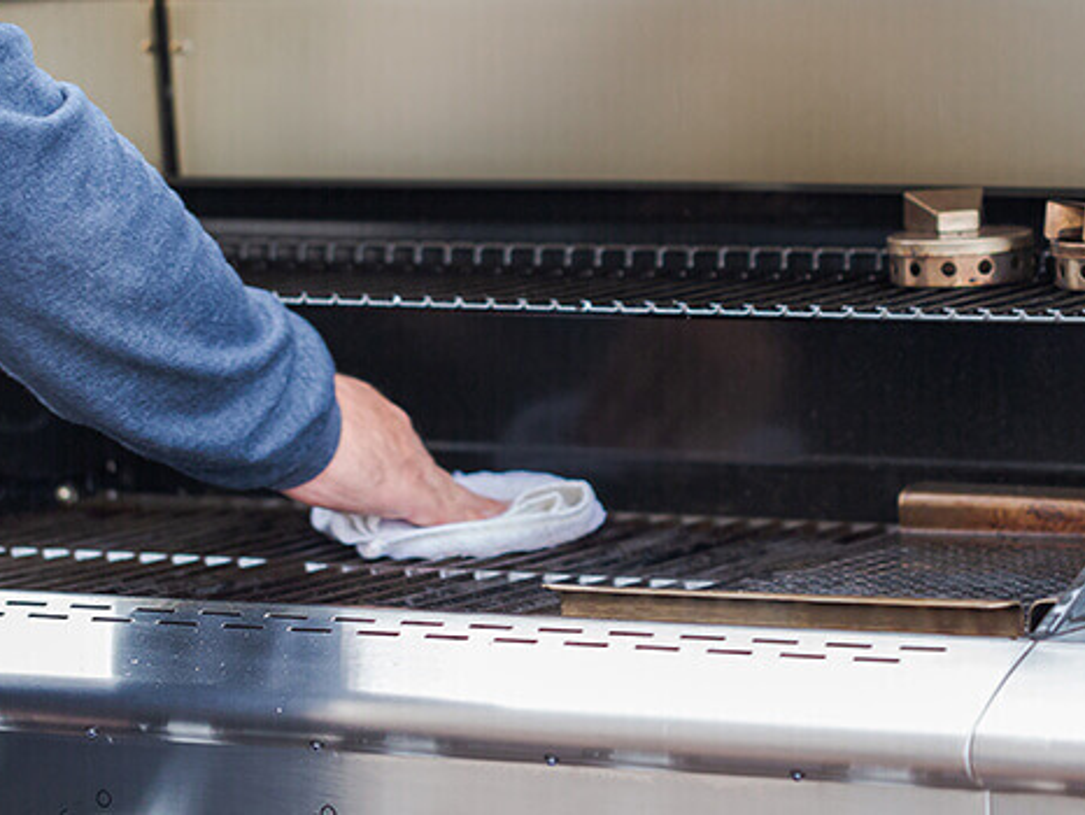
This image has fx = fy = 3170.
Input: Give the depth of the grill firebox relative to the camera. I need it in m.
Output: 2.03
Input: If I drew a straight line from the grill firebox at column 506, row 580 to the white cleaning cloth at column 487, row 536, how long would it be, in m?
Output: 0.09
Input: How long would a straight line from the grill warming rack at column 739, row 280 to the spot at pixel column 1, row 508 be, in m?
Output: 0.57
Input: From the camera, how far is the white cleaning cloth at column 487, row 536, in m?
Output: 2.11
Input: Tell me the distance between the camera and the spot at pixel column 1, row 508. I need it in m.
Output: 2.31
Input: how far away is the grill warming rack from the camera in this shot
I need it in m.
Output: 2.21
